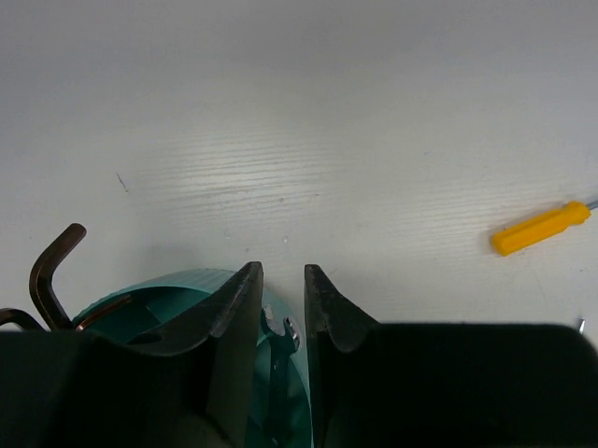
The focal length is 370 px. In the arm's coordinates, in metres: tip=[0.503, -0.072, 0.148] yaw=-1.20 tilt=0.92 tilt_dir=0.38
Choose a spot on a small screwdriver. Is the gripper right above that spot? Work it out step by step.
Small screwdriver: pixel (551, 223)
Spot straight below the gripper: (289, 258)
Error right in the image ≈ 0.181 m
Error up in the image ≈ 0.026 m
Image right, in the arm's axes = (cos(yaw), sin(yaw)) = (cos(-1.20), sin(-1.20)) = (0.362, -0.932)
Image up, in the arm's axes = (-sin(yaw), cos(yaw)) = (0.932, 0.362)
Move = error right × image right + error up × image up = 0.181 × (0.362, -0.932) + 0.026 × (0.932, 0.362) = (0.090, -0.159) m
Goal = tip + move = (0.503, -0.072) + (0.090, -0.159) = (0.593, -0.231) m
Distance to move = √(0.090² + (-0.159)²) = 0.183 m
Lined up (within 0.02 m)? 0.183 ≥ 0.02, so no
